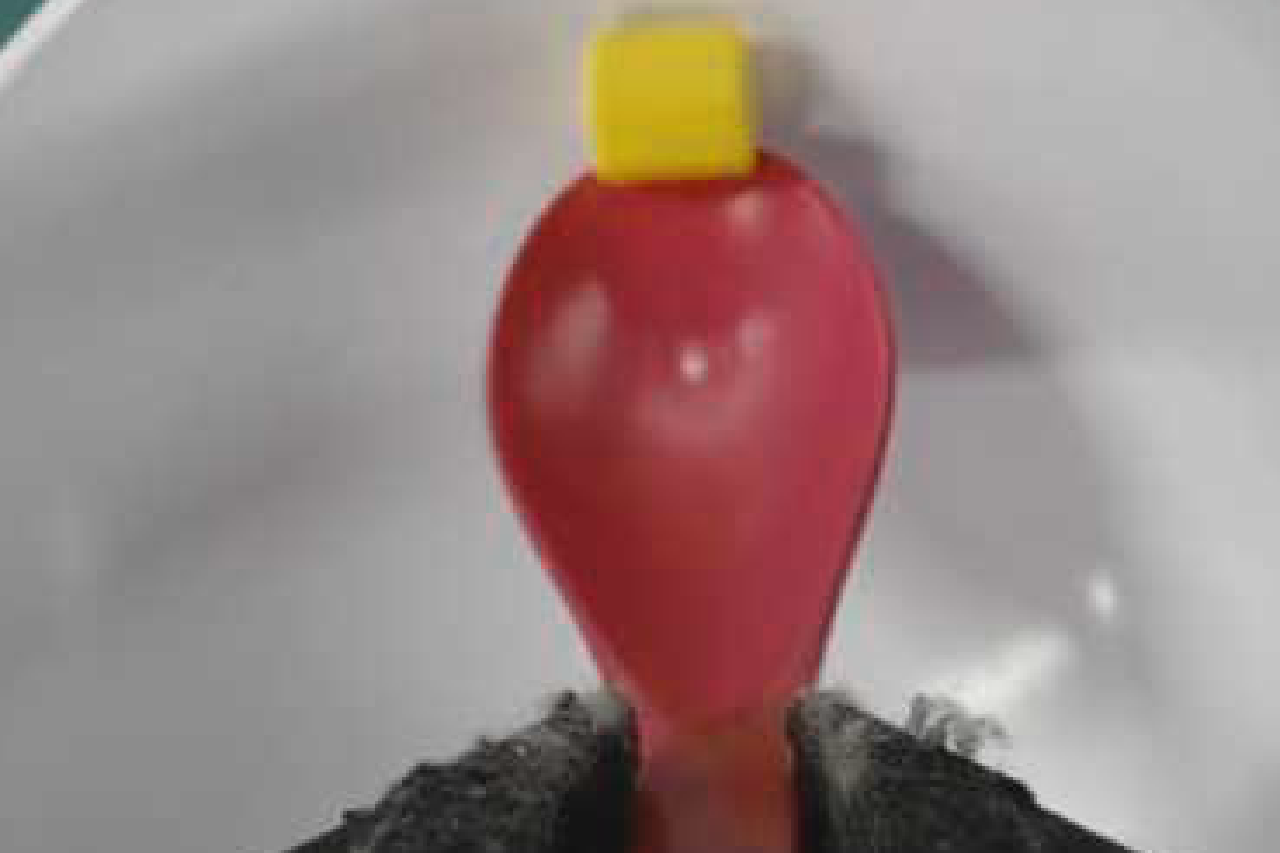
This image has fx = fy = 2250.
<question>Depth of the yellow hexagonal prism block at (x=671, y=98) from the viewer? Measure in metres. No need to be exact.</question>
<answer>0.20 metres</answer>
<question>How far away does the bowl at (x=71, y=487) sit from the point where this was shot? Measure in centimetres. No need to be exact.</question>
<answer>22 centimetres</answer>
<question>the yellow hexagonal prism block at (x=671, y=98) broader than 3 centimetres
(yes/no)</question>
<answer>no</answer>
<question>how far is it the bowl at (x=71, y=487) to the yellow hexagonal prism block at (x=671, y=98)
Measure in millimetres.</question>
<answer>70 millimetres</answer>
